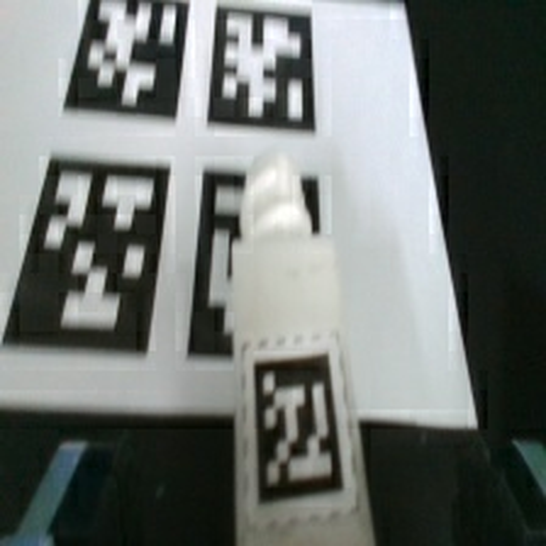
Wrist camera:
Operator: Compute the depth of pixel (520, 40) in camera coordinates. In cm, please. Round it. Just the number.
Robot: 20
Operator: What's the extra depth of pixel (474, 201) beyond pixel (413, 393)? In cm, please. Round it. Just the number.
Robot: 3
Operator: Give me the range from the camera to pixel (113, 76). In cm, please. Round it. Just the number.
Robot: 17
Operator: If I'm looking through this camera, how far away is pixel (322, 40)? In cm, please. Round it. Just the number.
Robot: 19
